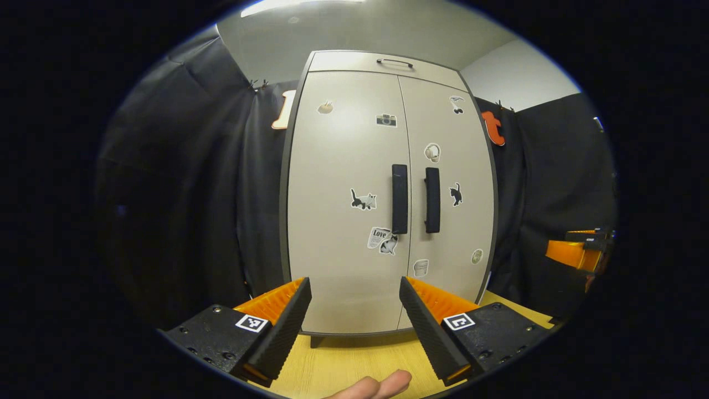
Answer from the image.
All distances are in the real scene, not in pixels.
Measure pixel <261, 90> to pixel <504, 215>, straight line.
Around 166.4 cm
If you stretched a string from pixel <361, 276> straight to pixel <303, 121>, how long would it be?
Around 39.1 cm
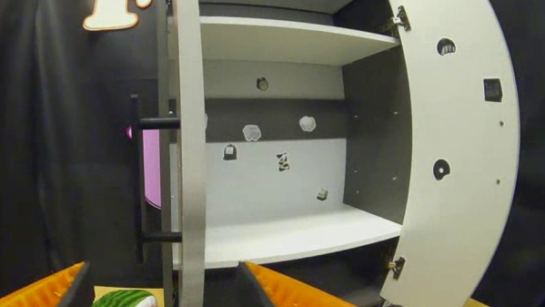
Measure pixel <192, 33> to pixel <325, 24>, straight line.
Around 73.1 cm
If you stretched a string from pixel <63, 127> straight to pixel <302, 21>, how long would it be?
Around 77.6 cm
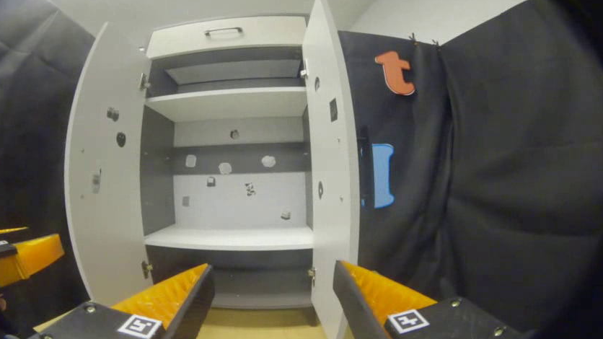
Measure pixel <92, 95> to pixel <215, 170>, straight line.
Around 58.2 cm
If you stretched a string from pixel <371, 331> straight to pixel <318, 91>, how long would it be?
Around 47.9 cm
